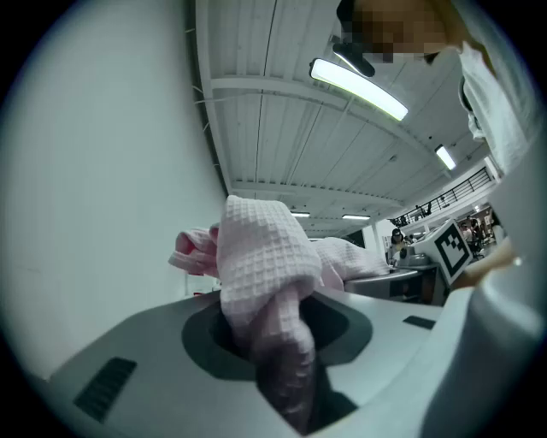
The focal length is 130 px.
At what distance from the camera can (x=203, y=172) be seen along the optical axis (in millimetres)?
1644

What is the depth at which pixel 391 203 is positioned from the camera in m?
3.407

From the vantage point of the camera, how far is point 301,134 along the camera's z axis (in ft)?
5.732

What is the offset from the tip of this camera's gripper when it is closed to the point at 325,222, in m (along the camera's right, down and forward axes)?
(1.991, 0.087, 4.685)

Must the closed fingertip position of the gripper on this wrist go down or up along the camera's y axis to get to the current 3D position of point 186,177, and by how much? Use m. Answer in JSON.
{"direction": "up", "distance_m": 0.501}

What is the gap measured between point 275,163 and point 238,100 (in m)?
1.269

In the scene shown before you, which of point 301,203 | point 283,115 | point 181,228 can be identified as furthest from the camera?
point 301,203

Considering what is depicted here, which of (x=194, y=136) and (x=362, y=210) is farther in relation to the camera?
(x=362, y=210)

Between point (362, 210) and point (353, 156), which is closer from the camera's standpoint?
point (353, 156)

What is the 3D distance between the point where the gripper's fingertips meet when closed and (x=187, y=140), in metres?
1.613

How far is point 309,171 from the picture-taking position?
2.545 meters

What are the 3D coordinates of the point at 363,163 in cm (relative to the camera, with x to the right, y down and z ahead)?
(186.2, -114.8, 223.4)

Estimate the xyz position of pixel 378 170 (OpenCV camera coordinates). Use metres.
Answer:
(2.372, -1.104, 2.357)

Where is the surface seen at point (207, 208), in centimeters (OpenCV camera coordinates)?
(-101.9, -16.8, 185.4)

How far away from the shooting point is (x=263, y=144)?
6.265 ft

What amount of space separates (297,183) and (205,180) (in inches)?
77.20

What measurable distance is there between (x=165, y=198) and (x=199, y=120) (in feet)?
3.810

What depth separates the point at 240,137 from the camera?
1.761 m

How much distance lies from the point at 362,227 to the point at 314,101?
5003 mm

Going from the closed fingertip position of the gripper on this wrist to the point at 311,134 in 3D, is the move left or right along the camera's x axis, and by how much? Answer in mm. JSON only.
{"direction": "right", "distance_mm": 576}

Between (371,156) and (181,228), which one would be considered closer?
(181,228)

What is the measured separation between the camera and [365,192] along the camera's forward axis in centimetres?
322.8

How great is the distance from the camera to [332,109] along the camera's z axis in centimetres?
132.9

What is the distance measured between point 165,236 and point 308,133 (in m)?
2.196

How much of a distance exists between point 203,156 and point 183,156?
57.8 centimetres

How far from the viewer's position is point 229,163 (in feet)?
7.423

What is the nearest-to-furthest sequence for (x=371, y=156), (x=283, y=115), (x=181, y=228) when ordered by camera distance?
(x=181, y=228) → (x=283, y=115) → (x=371, y=156)
